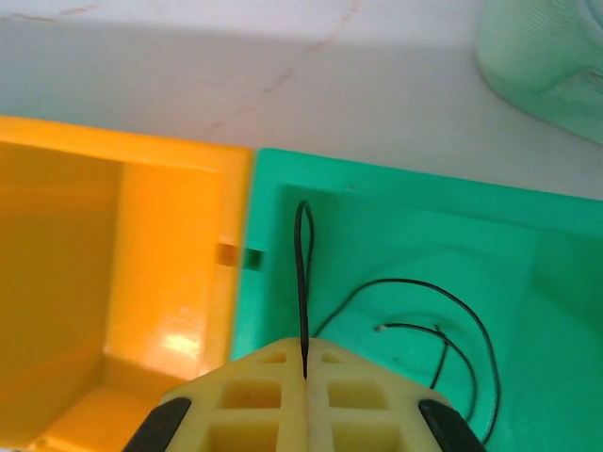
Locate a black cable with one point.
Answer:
(301, 264)

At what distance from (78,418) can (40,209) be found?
121 millimetres

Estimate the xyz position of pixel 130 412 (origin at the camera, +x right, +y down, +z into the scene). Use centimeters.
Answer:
(-9.8, 10.8, 21.2)

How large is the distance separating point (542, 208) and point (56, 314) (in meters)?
0.21

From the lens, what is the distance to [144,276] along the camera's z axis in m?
0.22

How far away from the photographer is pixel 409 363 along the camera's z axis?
0.18 metres

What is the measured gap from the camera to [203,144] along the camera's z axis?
120mm

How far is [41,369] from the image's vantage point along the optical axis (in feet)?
0.58

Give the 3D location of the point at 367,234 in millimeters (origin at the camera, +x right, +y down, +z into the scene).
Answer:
(33, 4, 182)

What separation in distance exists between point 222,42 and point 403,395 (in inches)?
7.54

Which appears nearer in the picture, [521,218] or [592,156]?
[521,218]

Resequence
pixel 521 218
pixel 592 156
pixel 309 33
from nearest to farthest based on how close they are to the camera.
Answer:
1. pixel 521 218
2. pixel 592 156
3. pixel 309 33

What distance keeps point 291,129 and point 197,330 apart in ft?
0.41

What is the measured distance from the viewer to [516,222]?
0.324 feet

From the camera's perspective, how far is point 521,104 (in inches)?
6.20

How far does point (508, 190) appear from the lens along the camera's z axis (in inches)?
3.90

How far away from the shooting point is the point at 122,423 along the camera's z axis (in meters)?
0.20

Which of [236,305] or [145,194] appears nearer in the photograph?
[236,305]
